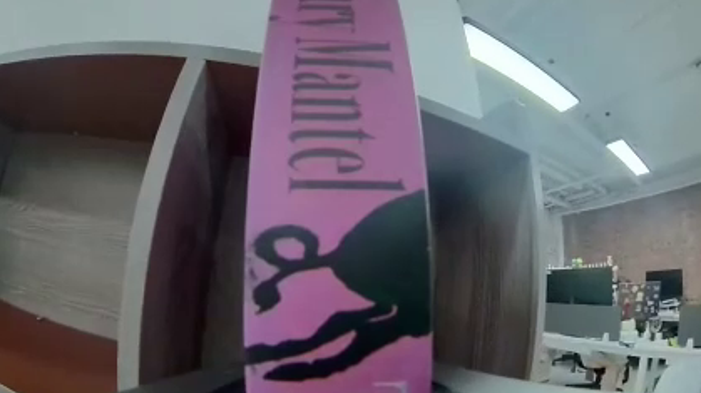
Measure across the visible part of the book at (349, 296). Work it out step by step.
Actual size ≈ 4.3 cm
Edge pixels: (245, 296), (430, 296)
Apparent size = 430 - 245 = 185 px
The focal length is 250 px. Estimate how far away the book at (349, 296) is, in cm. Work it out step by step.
Depth = focal length × actual size / apparent size = 250 × 4.3 / 185 = 5.8 cm
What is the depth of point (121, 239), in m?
0.21
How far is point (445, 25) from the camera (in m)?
0.39
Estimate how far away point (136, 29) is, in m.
0.25
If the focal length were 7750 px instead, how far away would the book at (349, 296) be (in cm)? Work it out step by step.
Depth = focal length × actual size / apparent size = 7750 × 4.3 / 185 = 180.1 cm
